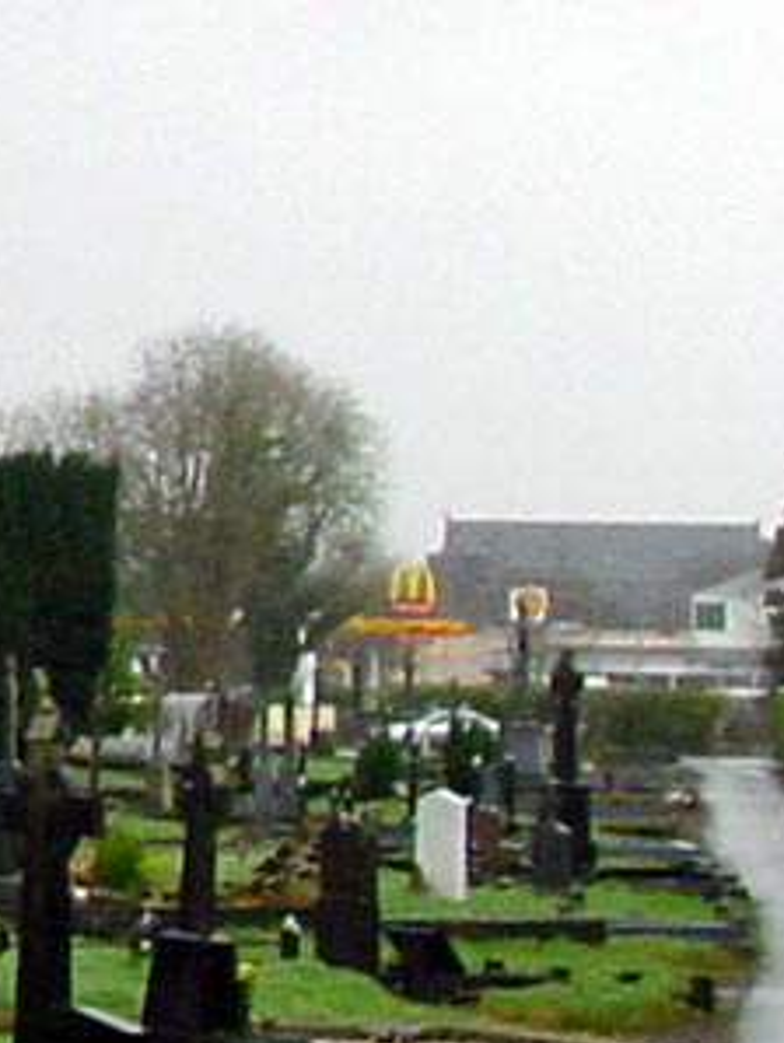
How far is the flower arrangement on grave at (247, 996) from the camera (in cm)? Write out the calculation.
Edges: (249, 960), (244, 1024)
Real span ≈ 33.6 cm
Span in the image = sqrt((249 - 244)^2 + (1024 - 960)^2) = 64 px
Focal length ≈ 3660 px
Distance from the camera = focal length * real span / span in the image = 3660 * 33.6 / 64 = 1921.5 cm
